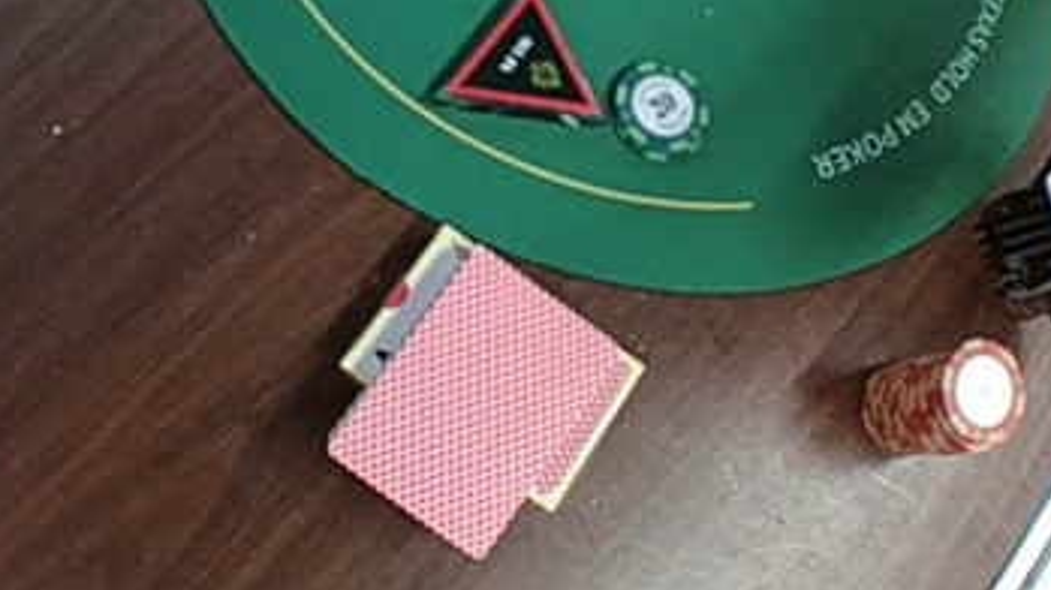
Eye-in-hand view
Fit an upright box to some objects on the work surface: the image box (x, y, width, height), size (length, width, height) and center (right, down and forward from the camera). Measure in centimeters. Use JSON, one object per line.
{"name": "red playing card", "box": [533, 334, 108, 175], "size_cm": [5.9, 1.6, 3.1], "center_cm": [2.1, 4.8, 36.7]}

